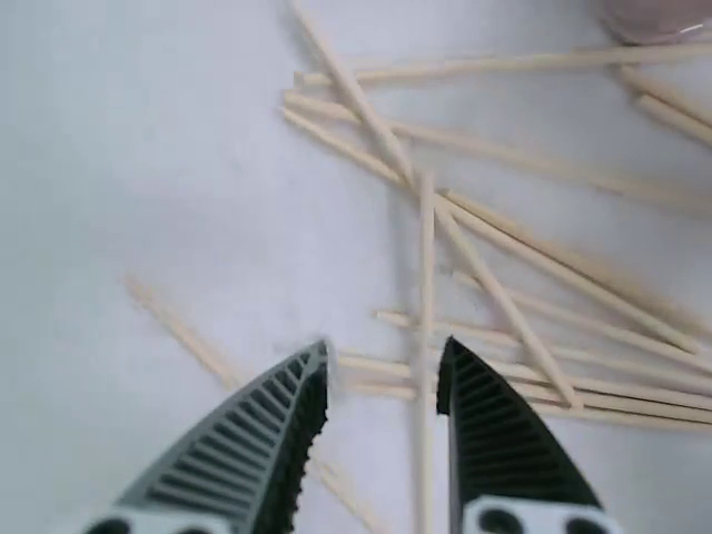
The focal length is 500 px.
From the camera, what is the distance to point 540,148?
170mm

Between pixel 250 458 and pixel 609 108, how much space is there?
0.15 m

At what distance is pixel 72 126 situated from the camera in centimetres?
17.6

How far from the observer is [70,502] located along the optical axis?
0.792 ft

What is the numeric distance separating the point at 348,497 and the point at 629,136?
7.35 inches

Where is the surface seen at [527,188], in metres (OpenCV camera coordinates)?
(0.064, -0.025, 0.176)

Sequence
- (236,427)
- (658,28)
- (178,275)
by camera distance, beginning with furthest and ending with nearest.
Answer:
1. (178,275)
2. (658,28)
3. (236,427)

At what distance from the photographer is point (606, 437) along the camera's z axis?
21.5 cm

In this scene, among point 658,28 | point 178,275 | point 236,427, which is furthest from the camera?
point 178,275

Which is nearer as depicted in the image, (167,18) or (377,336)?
(167,18)

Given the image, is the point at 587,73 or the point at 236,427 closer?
the point at 236,427

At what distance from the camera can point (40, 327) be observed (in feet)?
0.67

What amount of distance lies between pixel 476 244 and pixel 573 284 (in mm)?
40

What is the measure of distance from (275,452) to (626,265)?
151 mm

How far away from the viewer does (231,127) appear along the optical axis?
6.83 inches

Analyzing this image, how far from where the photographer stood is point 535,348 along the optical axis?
0.654 feet

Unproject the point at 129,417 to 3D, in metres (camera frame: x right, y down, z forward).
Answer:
(-0.093, 0.068, 0.221)

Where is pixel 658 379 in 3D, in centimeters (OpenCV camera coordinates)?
(12.5, 4.8, 20.3)

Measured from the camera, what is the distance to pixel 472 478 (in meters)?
0.09

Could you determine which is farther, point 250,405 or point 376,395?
point 376,395

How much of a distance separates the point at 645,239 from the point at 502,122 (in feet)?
0.23

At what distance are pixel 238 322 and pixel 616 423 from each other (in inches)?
6.37

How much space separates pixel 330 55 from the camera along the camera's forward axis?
16.3 centimetres
